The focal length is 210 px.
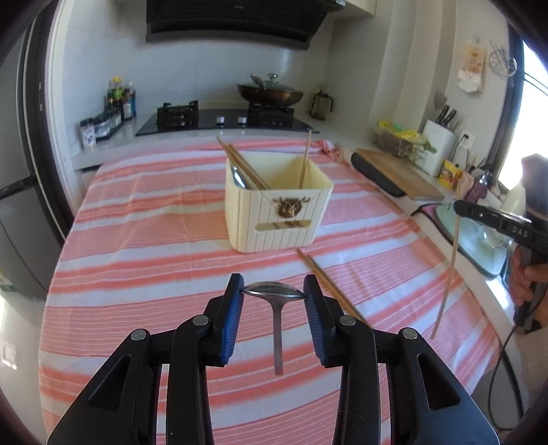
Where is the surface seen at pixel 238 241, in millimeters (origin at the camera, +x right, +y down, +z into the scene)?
(-55, 24, 342)

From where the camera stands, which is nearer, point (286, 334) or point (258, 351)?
point (258, 351)

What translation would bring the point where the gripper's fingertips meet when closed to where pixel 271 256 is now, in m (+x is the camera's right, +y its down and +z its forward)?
(-0.002, 0.017, 0.227)

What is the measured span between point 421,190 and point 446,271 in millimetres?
276

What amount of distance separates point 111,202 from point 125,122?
0.663 meters

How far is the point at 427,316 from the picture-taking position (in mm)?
288

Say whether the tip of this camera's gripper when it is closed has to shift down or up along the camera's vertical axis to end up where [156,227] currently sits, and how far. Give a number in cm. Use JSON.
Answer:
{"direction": "up", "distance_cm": 3.3}

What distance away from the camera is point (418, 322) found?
0.279 meters

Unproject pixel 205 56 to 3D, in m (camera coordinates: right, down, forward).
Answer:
(-0.358, -0.914, 0.825)

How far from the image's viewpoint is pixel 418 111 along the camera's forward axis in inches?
28.76

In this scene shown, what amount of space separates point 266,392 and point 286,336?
0.269 feet

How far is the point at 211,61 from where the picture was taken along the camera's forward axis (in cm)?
85.3

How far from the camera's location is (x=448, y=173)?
0.703 meters

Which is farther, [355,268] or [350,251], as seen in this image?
[350,251]

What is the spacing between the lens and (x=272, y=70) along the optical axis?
3.263 feet

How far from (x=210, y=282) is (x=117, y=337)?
0.166 metres

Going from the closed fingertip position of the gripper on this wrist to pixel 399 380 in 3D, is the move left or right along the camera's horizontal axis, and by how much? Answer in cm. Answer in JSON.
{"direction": "right", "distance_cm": 4.2}

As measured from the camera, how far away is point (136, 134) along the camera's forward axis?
23.67 inches

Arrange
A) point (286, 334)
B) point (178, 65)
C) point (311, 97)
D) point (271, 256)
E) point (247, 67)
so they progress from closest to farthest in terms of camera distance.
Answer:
point (286, 334) → point (271, 256) → point (178, 65) → point (247, 67) → point (311, 97)

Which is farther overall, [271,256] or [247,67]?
[247,67]

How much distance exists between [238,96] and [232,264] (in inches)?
42.89

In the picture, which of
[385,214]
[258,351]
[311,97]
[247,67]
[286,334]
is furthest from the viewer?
[311,97]

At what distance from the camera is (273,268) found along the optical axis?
33.9cm

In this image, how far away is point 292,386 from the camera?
200 mm

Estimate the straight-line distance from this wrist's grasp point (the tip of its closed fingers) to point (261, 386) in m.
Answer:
0.168

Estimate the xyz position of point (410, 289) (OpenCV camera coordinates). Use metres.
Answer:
(0.269, 0.123, 0.335)

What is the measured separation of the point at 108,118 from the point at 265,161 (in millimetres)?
741
